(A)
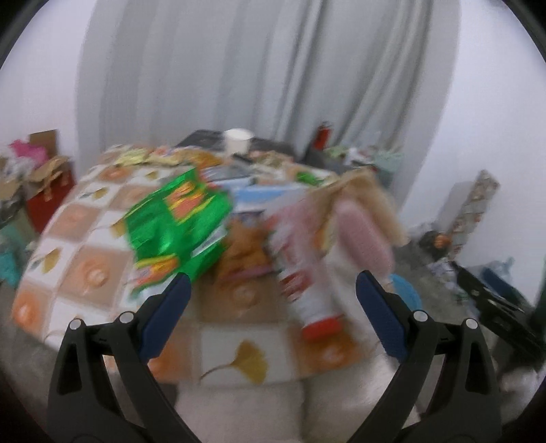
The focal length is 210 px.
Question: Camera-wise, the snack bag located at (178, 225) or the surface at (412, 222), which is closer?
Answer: The snack bag located at (178, 225)

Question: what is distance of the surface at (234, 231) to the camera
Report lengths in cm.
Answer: 29.0 centimeters

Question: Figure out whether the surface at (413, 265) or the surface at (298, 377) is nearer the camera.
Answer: The surface at (298, 377)

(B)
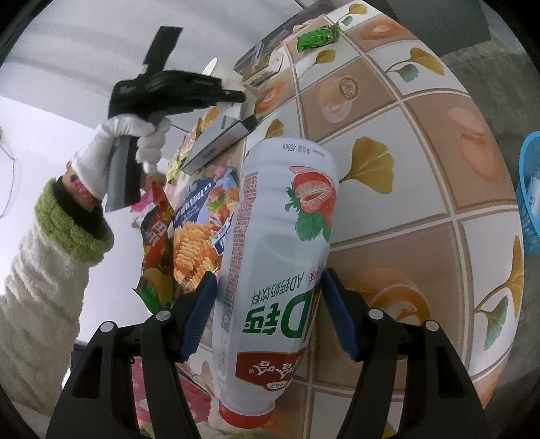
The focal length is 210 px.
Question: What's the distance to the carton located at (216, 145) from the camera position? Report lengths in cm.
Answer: 29.8 centimeters

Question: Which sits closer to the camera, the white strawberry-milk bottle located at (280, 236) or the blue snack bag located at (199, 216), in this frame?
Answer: The white strawberry-milk bottle

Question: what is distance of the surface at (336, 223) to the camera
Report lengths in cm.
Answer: 13.5 centimeters

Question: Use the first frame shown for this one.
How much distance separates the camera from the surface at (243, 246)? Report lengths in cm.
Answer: 27.3 centimeters

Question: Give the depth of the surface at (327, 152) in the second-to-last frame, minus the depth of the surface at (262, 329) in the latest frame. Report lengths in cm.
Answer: 117.3 centimeters

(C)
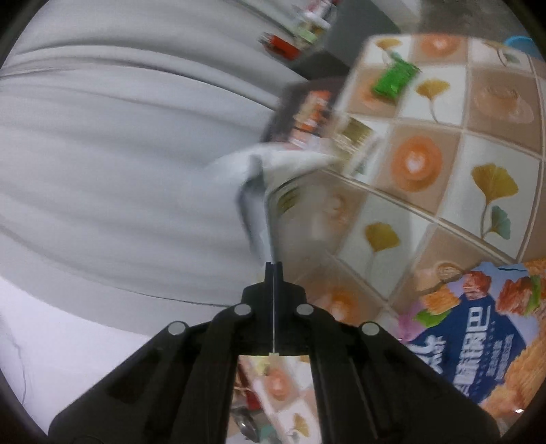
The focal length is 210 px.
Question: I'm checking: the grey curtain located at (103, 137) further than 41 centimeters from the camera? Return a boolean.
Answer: True

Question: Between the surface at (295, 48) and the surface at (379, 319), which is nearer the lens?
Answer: The surface at (379, 319)

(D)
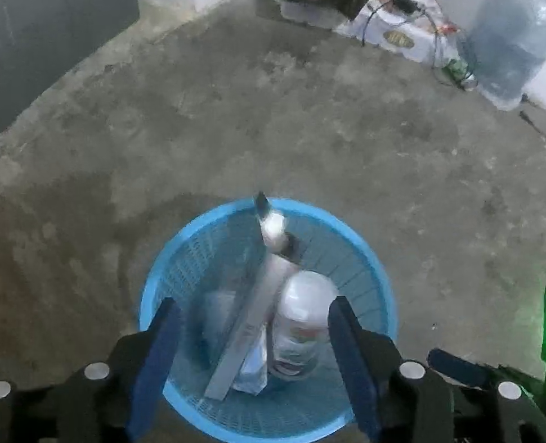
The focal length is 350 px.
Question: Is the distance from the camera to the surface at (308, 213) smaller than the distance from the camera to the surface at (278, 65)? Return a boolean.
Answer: True

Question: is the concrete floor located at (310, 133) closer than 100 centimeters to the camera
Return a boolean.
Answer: True

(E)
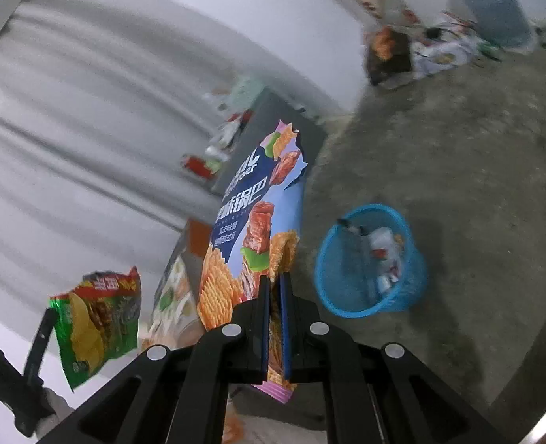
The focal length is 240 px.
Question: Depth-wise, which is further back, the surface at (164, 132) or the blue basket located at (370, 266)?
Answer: The surface at (164, 132)

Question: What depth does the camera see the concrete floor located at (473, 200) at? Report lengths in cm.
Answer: 46.4 centimeters

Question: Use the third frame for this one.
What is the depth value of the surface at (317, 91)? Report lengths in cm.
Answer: 50.0 centimeters

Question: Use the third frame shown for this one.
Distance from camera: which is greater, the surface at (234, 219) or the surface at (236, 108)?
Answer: The surface at (234, 219)

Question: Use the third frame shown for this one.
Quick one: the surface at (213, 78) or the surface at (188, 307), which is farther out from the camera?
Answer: The surface at (188, 307)

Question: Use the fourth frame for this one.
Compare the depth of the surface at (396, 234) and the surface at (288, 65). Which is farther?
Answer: The surface at (288, 65)

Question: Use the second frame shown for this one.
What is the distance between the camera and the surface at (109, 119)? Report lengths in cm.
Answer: 14.6 centimeters

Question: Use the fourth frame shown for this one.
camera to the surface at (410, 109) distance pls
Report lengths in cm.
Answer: 78.2 centimeters

